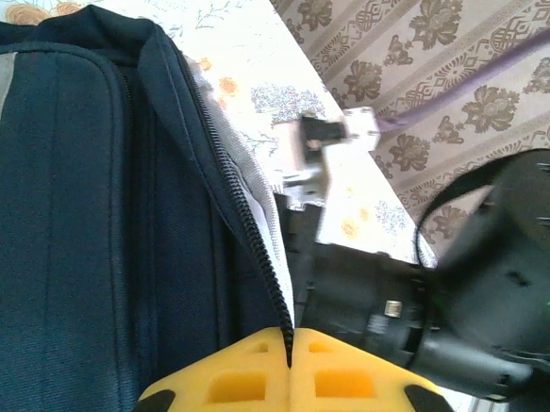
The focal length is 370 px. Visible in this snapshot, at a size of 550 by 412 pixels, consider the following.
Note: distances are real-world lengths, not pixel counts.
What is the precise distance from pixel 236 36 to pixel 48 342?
45.9cm

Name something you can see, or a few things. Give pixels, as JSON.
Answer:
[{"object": "navy backpack", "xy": [72, 230]}]

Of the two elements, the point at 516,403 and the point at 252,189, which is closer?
the point at 252,189

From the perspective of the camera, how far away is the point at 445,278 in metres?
0.142

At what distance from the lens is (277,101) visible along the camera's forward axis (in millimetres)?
497

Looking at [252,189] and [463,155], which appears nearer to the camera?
[252,189]

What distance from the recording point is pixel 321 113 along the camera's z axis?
1.773 ft

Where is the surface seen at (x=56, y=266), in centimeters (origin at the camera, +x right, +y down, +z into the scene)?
(-8.4, 2.3, 14.2)

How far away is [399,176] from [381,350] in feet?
1.689

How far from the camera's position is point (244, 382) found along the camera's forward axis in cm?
7.2

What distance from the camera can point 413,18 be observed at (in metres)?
0.506

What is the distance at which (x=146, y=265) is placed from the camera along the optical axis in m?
0.148

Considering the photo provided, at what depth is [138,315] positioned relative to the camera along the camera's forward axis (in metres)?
0.141

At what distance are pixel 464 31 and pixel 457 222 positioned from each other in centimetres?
29.0

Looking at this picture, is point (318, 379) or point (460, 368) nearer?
point (318, 379)

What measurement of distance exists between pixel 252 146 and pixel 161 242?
12.06 inches

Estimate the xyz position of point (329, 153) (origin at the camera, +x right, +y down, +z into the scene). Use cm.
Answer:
(2.9, -2.8, 19.3)

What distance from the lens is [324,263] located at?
0.168 meters
